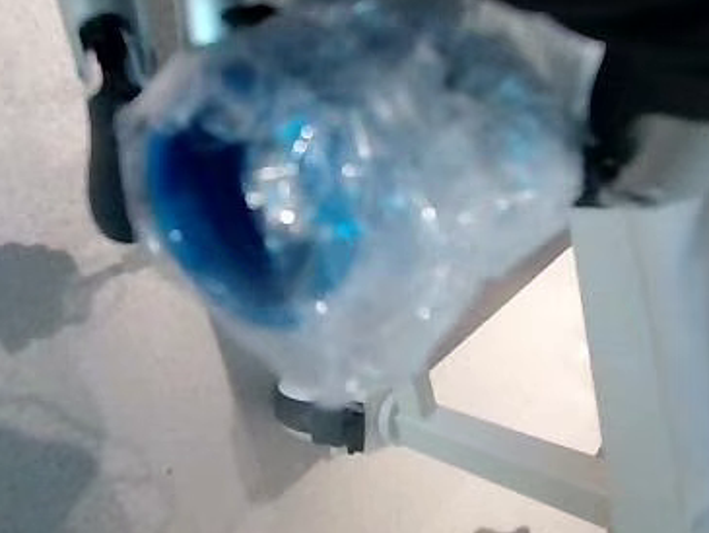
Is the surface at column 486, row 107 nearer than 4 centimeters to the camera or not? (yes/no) No.
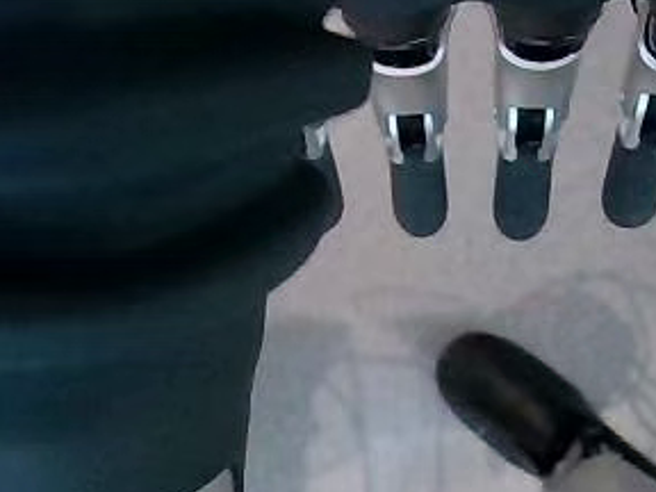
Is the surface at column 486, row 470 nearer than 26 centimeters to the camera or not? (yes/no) No.
